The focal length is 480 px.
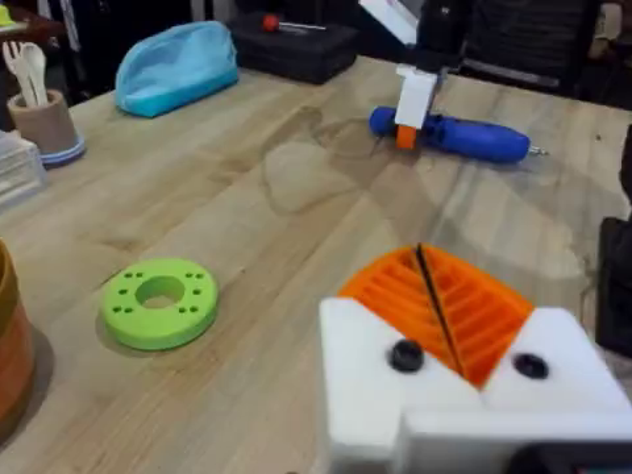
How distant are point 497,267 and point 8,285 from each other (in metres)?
0.40

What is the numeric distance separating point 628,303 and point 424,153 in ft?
1.01

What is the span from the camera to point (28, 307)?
374 mm

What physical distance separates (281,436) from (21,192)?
37.8cm

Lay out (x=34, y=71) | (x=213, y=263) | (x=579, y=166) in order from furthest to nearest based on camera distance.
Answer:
(x=579, y=166) → (x=34, y=71) → (x=213, y=263)

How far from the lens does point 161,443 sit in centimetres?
29.4

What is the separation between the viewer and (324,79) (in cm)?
82.1

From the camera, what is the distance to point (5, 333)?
10.28 inches

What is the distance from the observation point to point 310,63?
79.1cm

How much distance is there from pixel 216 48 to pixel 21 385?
59.5cm

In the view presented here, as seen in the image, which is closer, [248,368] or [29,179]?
[248,368]

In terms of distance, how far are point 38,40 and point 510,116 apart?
4.159 feet

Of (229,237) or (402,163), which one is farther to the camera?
(402,163)

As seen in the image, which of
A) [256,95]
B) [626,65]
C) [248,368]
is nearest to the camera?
[248,368]

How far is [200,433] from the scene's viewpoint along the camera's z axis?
30.1 cm

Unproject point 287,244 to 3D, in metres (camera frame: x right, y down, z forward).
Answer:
(-0.028, 0.007, 0.464)

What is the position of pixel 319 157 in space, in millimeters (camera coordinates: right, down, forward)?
(4, -101, 610)

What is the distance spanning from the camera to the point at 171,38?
0.67 meters

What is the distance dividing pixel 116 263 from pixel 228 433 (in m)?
0.20

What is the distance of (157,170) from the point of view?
1.831 ft

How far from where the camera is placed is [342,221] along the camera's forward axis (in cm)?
50.2

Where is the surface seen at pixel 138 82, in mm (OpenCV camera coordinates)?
(-242, -211, 648)

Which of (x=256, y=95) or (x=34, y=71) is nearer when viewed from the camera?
(x=34, y=71)
